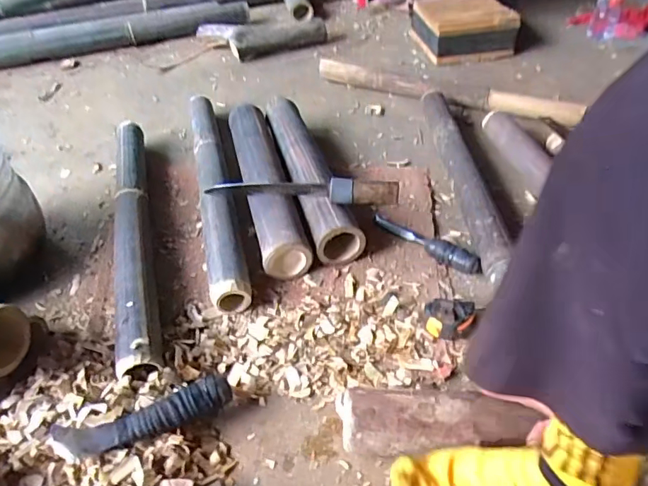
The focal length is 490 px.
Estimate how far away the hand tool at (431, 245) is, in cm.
83.5
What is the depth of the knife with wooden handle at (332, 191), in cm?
80.8
